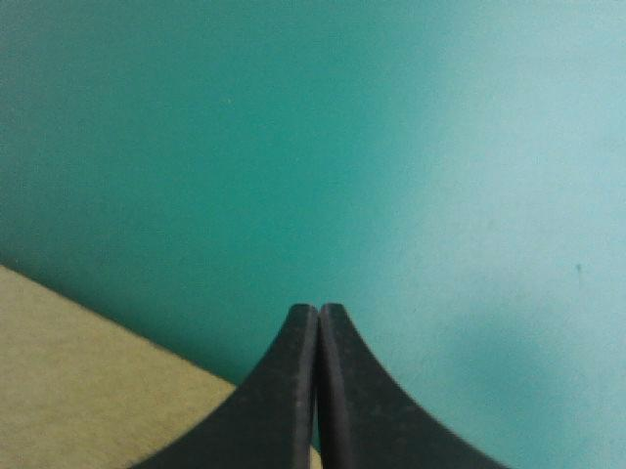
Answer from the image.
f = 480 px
Q1. Would pixel column 351, row 122 be farther from the viewpoint than pixel column 543, row 401? Yes or no?
A1. yes

Q2. Which is more close to camera, pixel column 557, row 288 or pixel column 292, row 56?
A2. pixel column 557, row 288

Q3. Find the distance between pixel column 122, row 164 and the camera. Measure in mm. A rough figure will do.
A3. 405 mm

Q4. Estimate how far from the lens pixel column 45, row 266 is. Measure in mm. A rough figure will do.
A4. 406 mm

Q5. Where along the depth axis is pixel column 285, row 255, counting from the camera? Measure in mm. A rough figure will do.
A5. 333 mm

Q6. How far apart are pixel column 351, row 122 and pixel column 557, row 288 in real space, point to point? Measure in mm. A rough figure will do.
A6. 166 mm

